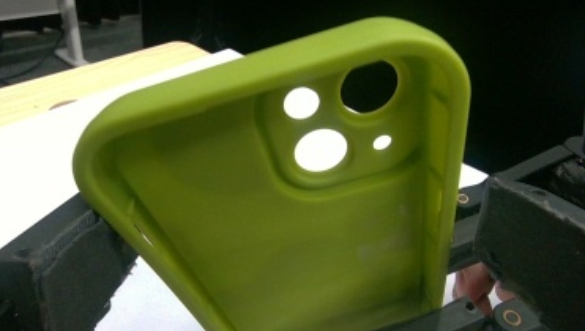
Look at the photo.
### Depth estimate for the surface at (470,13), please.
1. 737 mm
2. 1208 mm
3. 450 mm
1

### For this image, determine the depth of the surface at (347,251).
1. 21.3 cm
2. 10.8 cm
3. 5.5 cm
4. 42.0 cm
2

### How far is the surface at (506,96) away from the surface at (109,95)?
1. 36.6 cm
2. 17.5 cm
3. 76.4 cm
3

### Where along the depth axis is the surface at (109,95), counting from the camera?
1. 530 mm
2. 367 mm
2

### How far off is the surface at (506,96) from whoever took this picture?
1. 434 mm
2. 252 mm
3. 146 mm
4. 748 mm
4

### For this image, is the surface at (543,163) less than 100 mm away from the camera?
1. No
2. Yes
1

